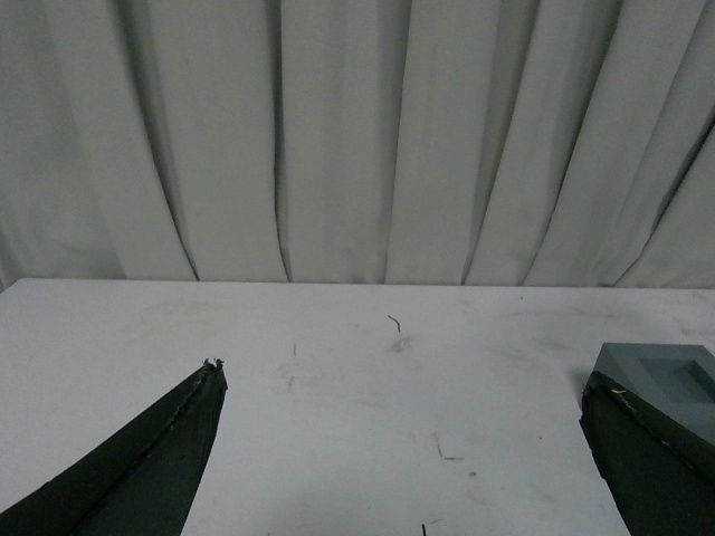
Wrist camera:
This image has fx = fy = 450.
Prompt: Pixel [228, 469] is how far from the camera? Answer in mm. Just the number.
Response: 366

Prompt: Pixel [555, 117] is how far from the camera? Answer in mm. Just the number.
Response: 477

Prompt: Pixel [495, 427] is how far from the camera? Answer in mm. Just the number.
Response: 414

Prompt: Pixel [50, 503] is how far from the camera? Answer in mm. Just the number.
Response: 61

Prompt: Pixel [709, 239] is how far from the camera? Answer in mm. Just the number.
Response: 576

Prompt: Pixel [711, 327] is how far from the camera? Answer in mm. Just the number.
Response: 560

